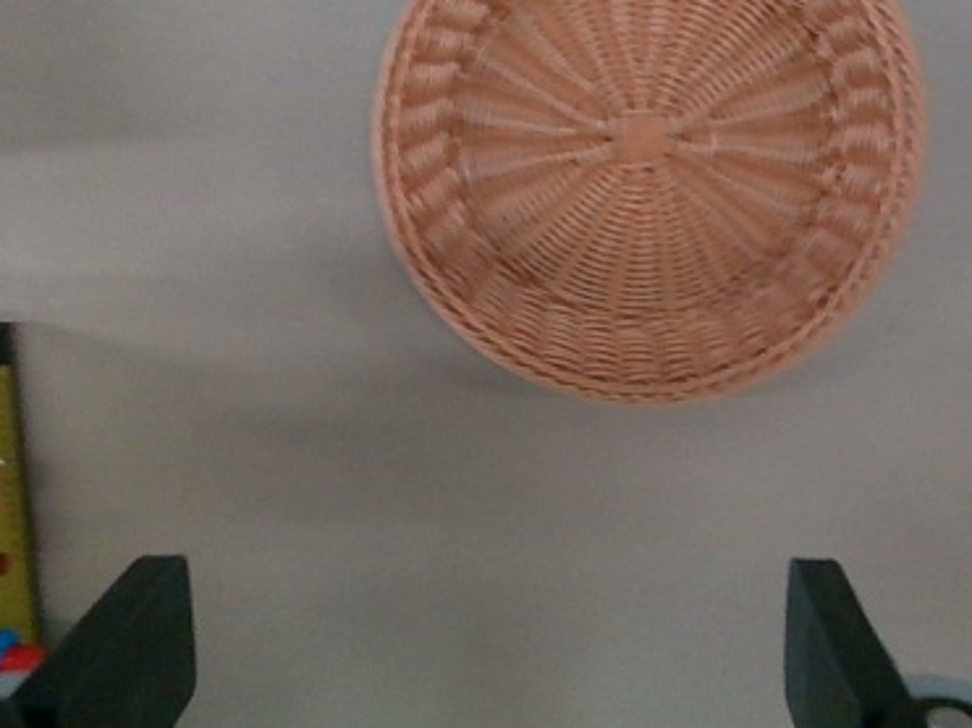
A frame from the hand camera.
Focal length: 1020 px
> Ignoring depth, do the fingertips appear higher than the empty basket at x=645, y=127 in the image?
No.
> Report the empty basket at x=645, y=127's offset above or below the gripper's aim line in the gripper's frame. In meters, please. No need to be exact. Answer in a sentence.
The TCP, moving up or down in gripper coordinates to center on the empty basket at x=645, y=127, needs to go 0.05 m up.
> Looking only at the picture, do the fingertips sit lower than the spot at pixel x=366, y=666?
No.
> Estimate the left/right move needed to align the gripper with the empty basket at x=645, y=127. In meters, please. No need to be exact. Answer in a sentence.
The TCP must translate sideways to align with the empty basket at x=645, y=127, by 0.06 m right.
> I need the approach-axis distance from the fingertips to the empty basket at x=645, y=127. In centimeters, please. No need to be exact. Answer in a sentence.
Depth-wise, along the approach, the empty basket at x=645, y=127 lies in front of the fingers by 43 cm.
